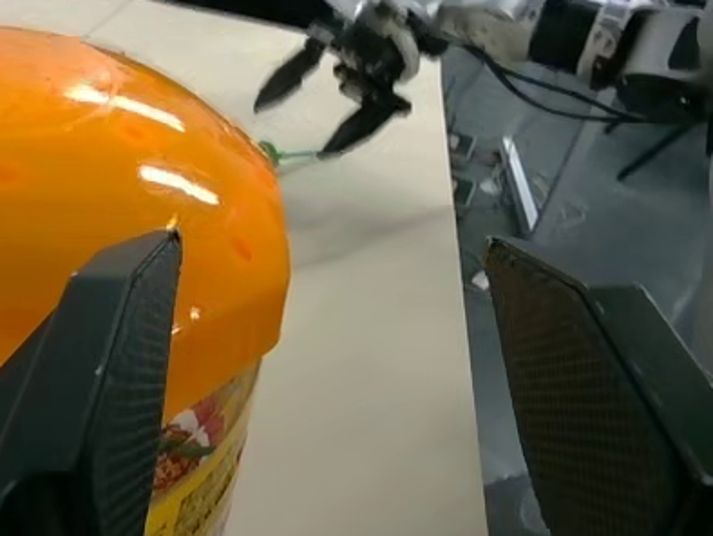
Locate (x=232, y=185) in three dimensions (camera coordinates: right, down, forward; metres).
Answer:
(-0.026, -0.017, 0.146)

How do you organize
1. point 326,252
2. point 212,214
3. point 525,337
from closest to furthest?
point 525,337, point 212,214, point 326,252

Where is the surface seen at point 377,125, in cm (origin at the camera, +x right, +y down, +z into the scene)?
(1.4, -10.4, 51.9)

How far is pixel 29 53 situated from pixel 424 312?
0.363 metres

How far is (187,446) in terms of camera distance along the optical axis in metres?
0.144

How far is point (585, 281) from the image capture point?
8.3 cm

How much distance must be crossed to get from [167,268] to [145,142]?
47 millimetres

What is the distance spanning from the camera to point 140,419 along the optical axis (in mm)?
75

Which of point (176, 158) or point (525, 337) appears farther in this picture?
point (176, 158)

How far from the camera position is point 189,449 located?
0.146m

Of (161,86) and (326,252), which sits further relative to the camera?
(326,252)

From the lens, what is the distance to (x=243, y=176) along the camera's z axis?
15.2cm

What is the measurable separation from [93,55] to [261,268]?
0.065 metres

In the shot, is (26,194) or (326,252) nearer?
(26,194)

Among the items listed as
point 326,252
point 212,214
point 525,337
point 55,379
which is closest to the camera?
point 55,379

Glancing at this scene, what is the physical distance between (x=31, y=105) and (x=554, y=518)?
0.109 metres

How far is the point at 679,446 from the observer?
66 millimetres

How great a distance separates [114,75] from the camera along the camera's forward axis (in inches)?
5.86

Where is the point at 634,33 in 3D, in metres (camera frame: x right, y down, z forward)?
(0.190, -0.161, 0.497)

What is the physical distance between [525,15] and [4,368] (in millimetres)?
510

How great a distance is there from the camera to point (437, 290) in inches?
19.77

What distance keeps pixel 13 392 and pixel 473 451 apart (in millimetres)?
357

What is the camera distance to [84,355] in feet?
0.218
